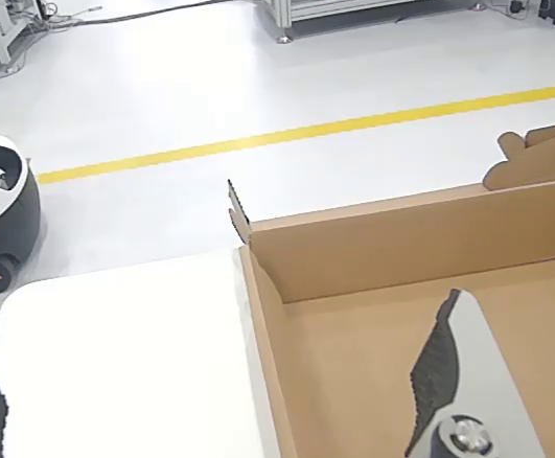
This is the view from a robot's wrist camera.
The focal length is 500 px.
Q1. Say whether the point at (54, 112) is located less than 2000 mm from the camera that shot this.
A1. No.

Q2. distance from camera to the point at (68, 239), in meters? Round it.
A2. Approximately 1.70 m.

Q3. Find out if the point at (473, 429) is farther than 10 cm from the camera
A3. No.

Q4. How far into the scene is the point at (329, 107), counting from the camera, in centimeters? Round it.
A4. Approximately 233 cm.

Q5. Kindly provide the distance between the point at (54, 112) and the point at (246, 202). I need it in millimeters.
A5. Approximately 1450 mm.

